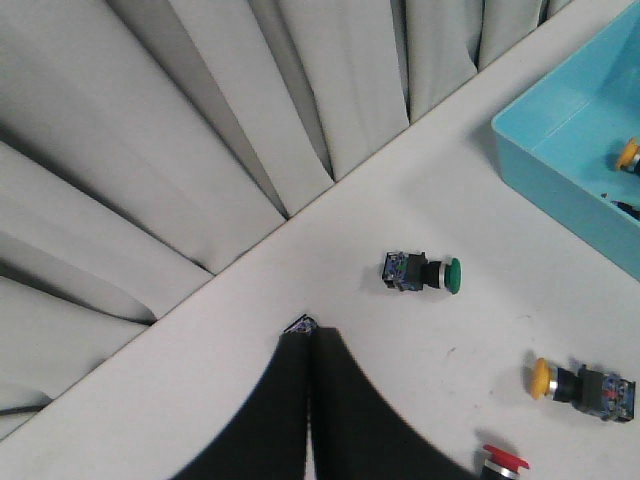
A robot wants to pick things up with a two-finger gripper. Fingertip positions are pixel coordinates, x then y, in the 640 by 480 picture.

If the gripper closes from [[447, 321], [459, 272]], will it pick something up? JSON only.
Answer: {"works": false, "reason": "finger_hits_object"}

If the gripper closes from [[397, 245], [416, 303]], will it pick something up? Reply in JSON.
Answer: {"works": true}

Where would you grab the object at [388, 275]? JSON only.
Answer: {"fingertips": [[419, 300], [426, 250]]}

